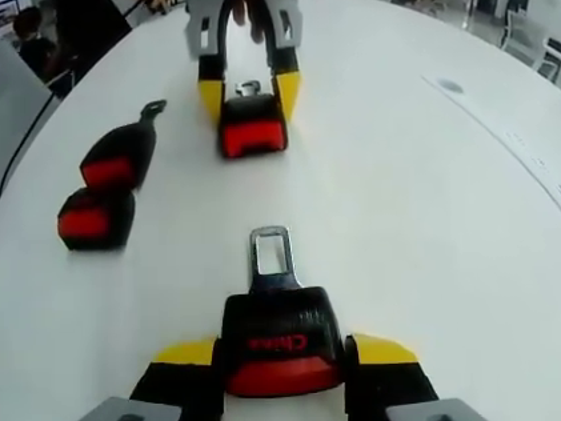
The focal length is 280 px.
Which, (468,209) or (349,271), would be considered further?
(468,209)

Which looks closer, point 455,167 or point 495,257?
point 495,257

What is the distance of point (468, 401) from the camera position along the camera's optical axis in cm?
9.1

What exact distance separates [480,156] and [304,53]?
310 mm

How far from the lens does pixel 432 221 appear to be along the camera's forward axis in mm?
167

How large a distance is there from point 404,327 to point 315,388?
5.9 cm

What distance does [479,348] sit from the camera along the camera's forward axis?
0.357 ft

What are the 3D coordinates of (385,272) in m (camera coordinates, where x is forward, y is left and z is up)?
(0.145, -0.058, -0.034)

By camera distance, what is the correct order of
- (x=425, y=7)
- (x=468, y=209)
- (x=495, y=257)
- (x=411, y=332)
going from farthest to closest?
(x=425, y=7) > (x=468, y=209) > (x=495, y=257) > (x=411, y=332)

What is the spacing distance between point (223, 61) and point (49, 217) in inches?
7.84

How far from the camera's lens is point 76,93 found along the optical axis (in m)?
0.397

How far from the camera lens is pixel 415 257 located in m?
0.150

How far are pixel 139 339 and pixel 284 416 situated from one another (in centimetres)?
8.2

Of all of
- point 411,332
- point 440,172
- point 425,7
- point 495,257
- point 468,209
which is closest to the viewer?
point 411,332

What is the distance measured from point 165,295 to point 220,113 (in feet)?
0.489

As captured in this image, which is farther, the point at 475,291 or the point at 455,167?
the point at 455,167

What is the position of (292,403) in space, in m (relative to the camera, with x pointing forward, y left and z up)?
(0.103, -0.006, -0.084)

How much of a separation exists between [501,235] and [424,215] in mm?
66

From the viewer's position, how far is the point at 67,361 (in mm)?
107

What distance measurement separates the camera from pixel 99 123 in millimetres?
289

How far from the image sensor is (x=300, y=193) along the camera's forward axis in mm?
188

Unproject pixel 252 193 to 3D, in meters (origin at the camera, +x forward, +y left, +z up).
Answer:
(0.189, 0.019, 0.011)

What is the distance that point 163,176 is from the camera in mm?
206
